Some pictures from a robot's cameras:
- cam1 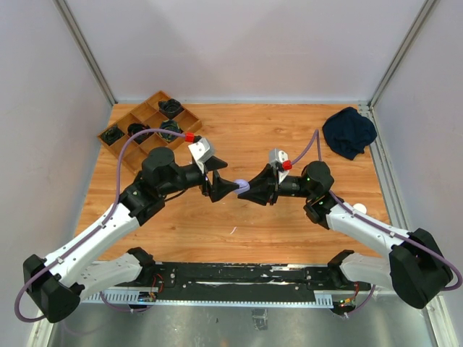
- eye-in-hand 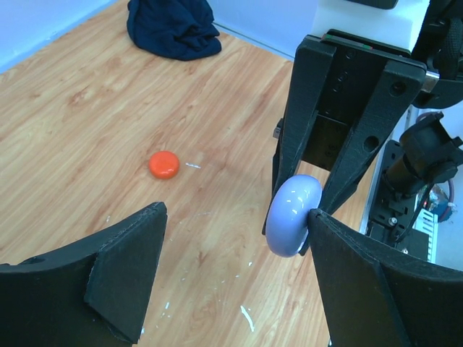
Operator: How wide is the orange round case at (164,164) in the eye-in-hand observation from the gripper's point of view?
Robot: 49 mm
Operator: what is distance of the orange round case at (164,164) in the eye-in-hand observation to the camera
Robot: 454 mm
